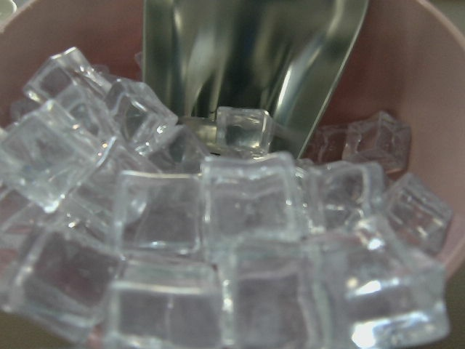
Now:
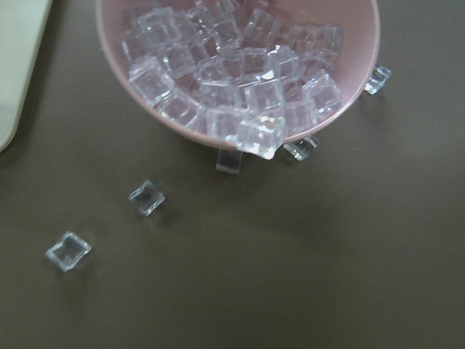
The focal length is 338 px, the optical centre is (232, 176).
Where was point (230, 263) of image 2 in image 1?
out of view
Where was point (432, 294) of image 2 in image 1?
out of view
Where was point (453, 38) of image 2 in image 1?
out of view
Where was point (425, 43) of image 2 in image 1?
out of view
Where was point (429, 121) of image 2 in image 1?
out of view
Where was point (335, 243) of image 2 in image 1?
out of view
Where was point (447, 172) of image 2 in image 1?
out of view
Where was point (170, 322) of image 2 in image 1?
out of view
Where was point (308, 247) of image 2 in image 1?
out of view
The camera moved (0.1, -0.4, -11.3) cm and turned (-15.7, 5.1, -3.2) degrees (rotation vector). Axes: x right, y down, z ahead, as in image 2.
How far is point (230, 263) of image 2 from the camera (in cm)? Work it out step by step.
In image 1: out of view, so can't triangulate
Depth by eye: about 29.1 cm
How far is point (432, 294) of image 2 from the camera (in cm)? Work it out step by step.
In image 1: out of view, so can't triangulate
Depth by eye: about 30.4 cm
